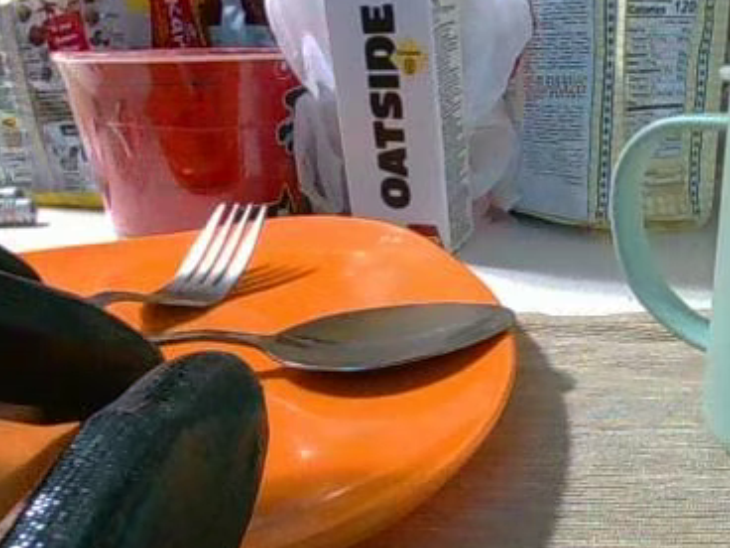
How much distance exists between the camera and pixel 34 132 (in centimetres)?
47.2

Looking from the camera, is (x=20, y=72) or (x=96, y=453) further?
(x=20, y=72)

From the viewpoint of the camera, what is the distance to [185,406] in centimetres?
8.0

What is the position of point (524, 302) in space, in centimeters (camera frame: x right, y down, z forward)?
(5.4, 1.0, 26.9)

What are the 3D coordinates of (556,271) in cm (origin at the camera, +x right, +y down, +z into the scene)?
(7.4, -0.1, 30.5)

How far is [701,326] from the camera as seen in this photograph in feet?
0.63

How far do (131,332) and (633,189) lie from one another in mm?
127

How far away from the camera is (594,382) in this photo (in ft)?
0.65

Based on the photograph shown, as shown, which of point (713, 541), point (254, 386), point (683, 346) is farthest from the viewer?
point (683, 346)

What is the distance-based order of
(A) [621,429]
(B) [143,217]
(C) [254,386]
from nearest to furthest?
(C) [254,386] < (A) [621,429] < (B) [143,217]

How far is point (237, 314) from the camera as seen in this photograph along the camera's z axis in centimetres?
25.2

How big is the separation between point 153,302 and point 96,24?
23.7 cm

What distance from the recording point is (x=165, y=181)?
0.37m

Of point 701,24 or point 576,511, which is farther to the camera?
point 701,24

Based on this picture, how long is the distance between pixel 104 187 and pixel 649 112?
0.25 m

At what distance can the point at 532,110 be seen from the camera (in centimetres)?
35.2

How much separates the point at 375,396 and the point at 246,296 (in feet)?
0.30

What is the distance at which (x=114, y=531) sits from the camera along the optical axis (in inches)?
2.50

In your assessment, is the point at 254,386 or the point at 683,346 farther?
the point at 683,346

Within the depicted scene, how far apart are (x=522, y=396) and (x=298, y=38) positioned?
0.660ft

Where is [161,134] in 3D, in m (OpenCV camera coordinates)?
(-0.085, -0.059, 0.357)

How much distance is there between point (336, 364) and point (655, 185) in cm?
21.0

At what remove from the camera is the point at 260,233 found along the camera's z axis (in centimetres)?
30.2
